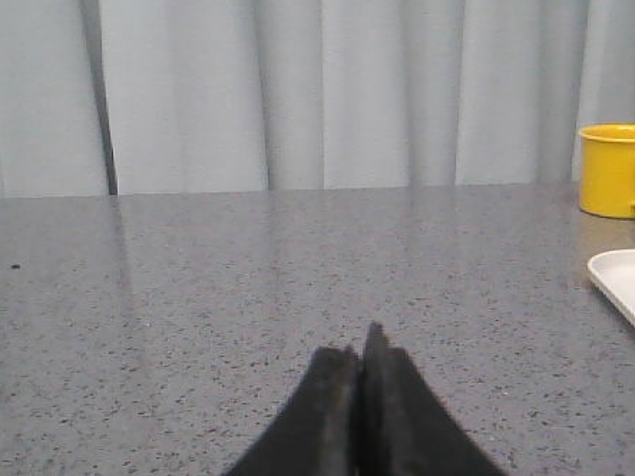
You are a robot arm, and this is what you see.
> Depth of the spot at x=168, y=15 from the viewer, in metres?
Estimated at 0.677 m.
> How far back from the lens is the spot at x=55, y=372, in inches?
I'd say 14.7 in.
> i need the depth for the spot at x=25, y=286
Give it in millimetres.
Its depth is about 498 mm.
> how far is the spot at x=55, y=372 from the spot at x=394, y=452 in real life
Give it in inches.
~12.8 in
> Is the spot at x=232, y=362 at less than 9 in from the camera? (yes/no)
no
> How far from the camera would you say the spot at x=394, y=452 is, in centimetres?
Roughly 8.4 cm from the viewpoint.
